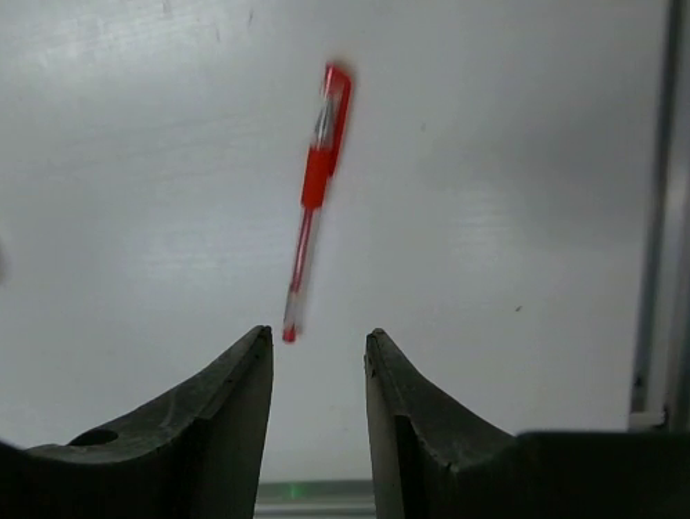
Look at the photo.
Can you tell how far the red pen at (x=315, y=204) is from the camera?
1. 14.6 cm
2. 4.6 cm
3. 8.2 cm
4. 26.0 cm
4. 26.0 cm
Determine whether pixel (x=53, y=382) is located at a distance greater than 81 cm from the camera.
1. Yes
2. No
2. No
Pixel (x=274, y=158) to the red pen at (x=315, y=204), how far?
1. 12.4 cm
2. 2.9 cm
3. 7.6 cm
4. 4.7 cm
2. 2.9 cm
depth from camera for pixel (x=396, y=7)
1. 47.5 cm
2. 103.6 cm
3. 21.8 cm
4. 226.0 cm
3. 21.8 cm
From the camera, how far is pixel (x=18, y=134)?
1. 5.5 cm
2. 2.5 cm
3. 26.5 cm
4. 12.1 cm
3. 26.5 cm
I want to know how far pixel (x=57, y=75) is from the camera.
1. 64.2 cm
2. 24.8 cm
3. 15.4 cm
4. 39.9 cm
2. 24.8 cm
